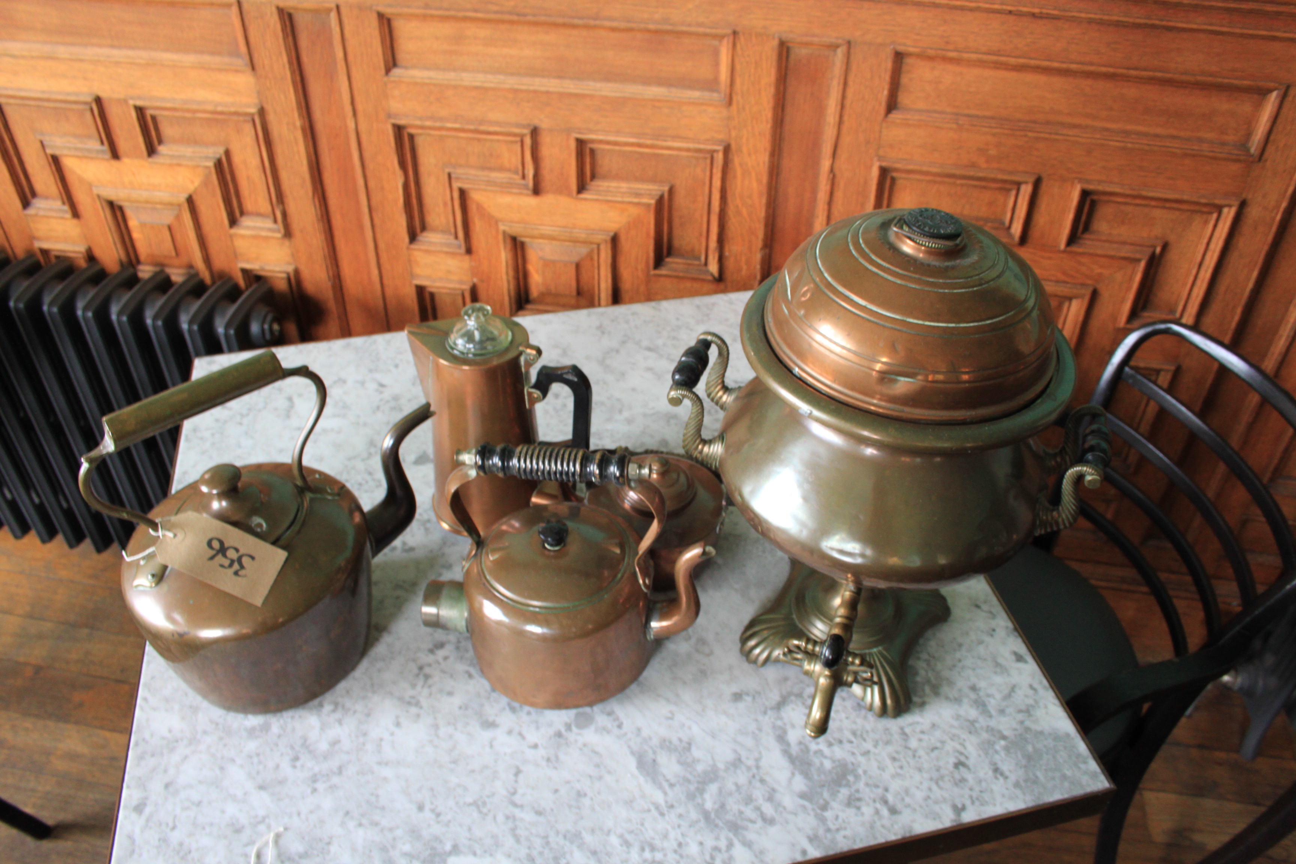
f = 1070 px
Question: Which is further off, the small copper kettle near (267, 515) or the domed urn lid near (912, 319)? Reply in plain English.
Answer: Between the small copper kettle near (267, 515) and the domed urn lid near (912, 319), the more distant from the lens is the small copper kettle.

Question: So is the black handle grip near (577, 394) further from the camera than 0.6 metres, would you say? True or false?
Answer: True

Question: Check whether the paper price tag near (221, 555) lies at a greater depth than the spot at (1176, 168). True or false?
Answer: False

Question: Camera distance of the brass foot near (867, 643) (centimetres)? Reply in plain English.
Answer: From the viewpoint of this photo, the brass foot near (867, 643) is 93.6 centimetres away.

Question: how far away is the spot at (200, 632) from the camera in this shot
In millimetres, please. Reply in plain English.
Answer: The z-distance from the camera to the spot at (200, 632) is 815 millimetres.

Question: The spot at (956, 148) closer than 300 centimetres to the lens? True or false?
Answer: True

